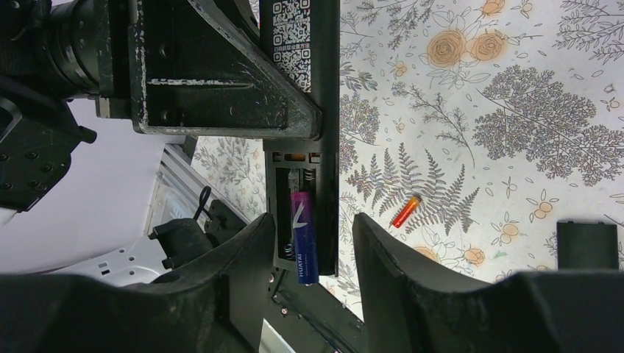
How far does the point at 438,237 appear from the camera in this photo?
13.77 inches

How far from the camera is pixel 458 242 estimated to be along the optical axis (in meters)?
0.337

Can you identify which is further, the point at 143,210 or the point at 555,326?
the point at 143,210

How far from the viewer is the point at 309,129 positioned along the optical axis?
136 mm

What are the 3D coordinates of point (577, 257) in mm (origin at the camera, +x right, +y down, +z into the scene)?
(228, 67, 274)

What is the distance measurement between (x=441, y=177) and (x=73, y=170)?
2.086 feet

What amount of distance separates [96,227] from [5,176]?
55.3cm

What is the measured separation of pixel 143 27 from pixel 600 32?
0.345 meters

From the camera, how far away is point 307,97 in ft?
0.460

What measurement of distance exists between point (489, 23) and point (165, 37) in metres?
0.307

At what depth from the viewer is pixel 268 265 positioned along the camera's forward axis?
123 mm

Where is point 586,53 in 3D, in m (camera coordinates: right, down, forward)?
(0.233, -0.109, 0.271)

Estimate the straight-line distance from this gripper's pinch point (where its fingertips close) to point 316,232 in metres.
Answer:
0.007

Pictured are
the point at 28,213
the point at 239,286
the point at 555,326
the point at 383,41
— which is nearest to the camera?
the point at 555,326

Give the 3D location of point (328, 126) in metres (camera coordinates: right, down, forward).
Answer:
(0.006, -0.024, 0.143)

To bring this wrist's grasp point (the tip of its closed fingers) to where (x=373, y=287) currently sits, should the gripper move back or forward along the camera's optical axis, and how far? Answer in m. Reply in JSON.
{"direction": "back", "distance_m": 0.057}

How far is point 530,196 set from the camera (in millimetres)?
297

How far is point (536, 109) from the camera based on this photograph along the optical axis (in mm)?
292

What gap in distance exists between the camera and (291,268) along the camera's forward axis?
0.163m

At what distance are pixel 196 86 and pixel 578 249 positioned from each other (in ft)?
1.074

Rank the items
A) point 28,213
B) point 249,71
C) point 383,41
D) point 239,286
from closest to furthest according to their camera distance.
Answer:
point 239,286 < point 249,71 < point 383,41 < point 28,213

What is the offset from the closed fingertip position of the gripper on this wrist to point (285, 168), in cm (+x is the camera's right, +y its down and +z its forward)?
(-1.4, -2.4, 0.7)

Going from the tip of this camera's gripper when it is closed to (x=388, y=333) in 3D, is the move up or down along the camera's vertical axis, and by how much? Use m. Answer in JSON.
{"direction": "down", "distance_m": 0.018}

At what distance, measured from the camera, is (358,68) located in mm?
403

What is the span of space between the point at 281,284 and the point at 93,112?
1.485 feet

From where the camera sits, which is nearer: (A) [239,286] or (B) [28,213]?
(A) [239,286]

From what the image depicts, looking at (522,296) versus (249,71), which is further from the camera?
(249,71)
